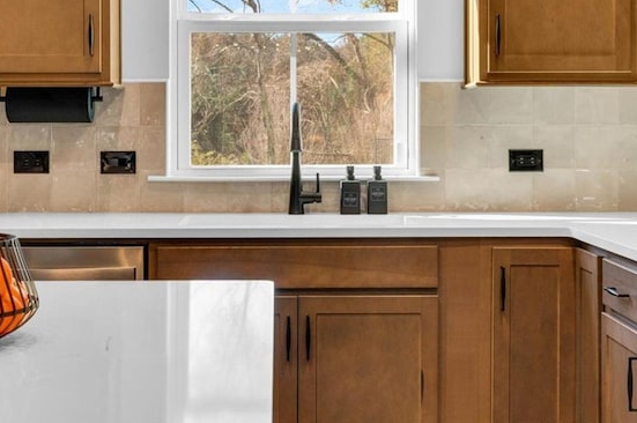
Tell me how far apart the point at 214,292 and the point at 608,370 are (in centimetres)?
139

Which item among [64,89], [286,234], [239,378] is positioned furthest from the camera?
[64,89]

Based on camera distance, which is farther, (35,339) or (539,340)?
(539,340)

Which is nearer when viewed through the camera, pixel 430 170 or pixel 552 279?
pixel 552 279

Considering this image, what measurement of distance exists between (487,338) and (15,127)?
6.44ft

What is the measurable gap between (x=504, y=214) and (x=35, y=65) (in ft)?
5.96

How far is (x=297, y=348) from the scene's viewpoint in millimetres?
2572

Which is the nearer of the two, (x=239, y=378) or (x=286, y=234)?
(x=239, y=378)

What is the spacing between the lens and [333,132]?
3.29 meters

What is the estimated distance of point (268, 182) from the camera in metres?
3.22

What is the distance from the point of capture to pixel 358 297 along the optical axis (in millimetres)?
2577

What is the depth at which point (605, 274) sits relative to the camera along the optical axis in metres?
2.34

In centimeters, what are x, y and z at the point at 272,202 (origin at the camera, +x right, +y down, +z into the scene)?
(-18, -3, 324)

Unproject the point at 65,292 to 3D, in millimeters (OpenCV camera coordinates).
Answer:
(-466, 150, 1493)

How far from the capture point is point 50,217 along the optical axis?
295cm

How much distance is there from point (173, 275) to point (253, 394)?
5.73 ft

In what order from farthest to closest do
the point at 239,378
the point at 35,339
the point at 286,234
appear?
1. the point at 286,234
2. the point at 35,339
3. the point at 239,378

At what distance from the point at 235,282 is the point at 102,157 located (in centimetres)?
180

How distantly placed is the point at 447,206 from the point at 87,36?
1.51 m

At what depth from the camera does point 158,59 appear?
10.5ft

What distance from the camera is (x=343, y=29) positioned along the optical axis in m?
3.27

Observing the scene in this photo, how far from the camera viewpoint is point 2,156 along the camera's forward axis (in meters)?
3.19

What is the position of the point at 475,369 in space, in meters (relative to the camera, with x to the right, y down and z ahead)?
(0.51, 0.51, 2.63)
